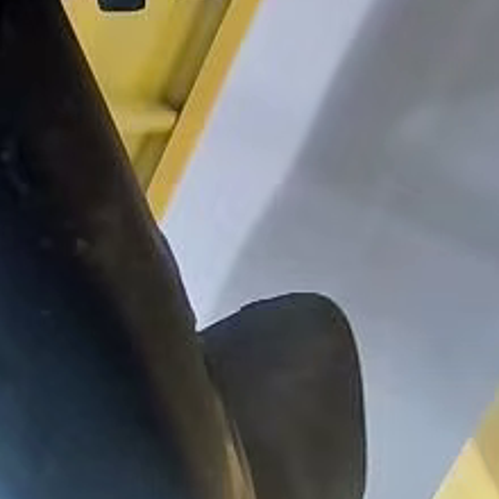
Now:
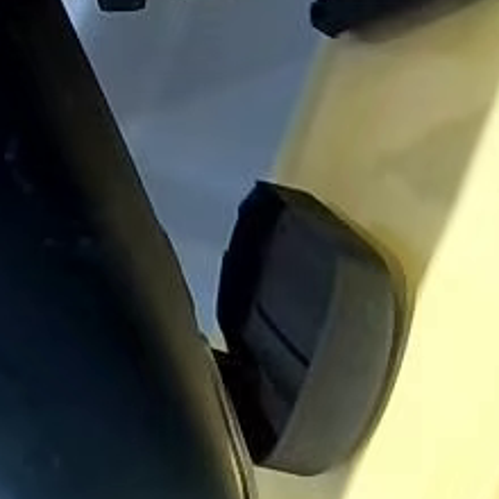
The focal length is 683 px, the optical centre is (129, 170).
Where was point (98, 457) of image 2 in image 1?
on the gripper
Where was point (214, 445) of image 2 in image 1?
on the gripper
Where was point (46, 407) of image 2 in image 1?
on the gripper
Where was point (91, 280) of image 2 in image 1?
on the gripper
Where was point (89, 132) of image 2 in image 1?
on the gripper
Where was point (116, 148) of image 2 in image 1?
on the gripper
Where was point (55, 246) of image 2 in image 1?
on the gripper
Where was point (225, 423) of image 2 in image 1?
on the gripper
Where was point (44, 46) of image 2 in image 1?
on the gripper
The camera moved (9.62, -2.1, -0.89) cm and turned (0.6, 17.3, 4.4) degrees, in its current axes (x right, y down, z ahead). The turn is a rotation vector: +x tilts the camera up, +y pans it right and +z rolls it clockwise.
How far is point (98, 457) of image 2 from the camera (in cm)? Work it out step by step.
Same point in image 1: it moves with the camera, so can't triangulate
Depth by eye ≈ 6.6 cm
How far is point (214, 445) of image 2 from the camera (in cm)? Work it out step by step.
Same point in image 1: it moves with the camera, so can't triangulate
Depth by eye ≈ 7.4 cm
